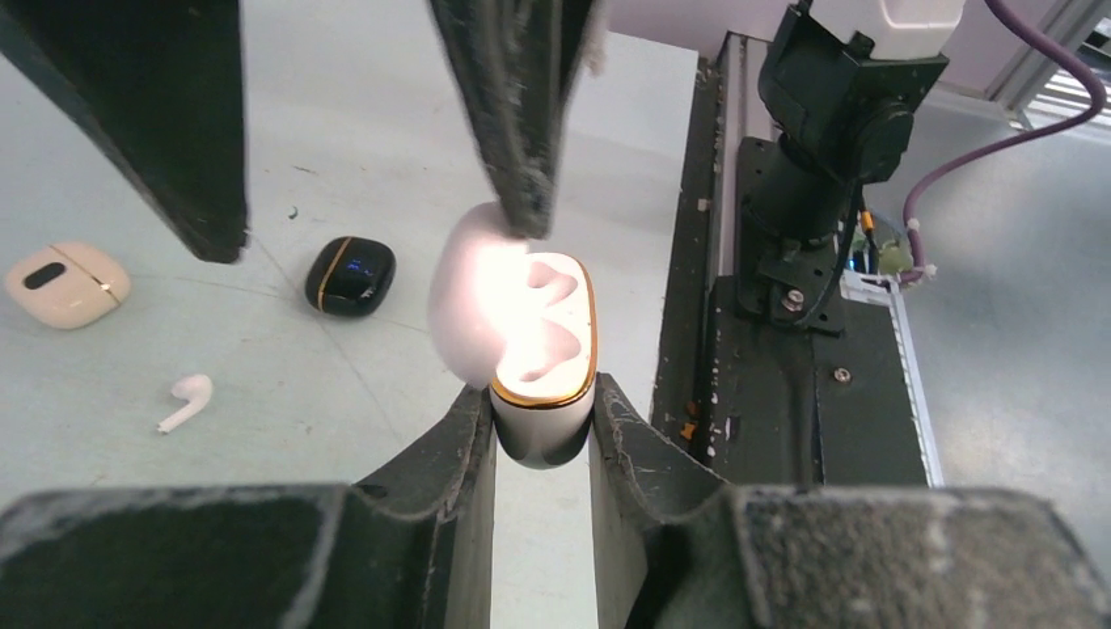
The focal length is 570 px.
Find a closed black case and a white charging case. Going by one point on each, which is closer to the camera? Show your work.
Closed black case: at (351, 274), depth ≈ 31.7 cm
White charging case: at (540, 343), depth ≈ 11.4 cm
Compare the depths: 11.4 < 31.7
Closer: white charging case
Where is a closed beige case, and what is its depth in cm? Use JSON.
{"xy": [67, 283], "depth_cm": 28.9}
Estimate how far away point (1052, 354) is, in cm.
37.2
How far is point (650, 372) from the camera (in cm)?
32.8
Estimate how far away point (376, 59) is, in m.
0.505
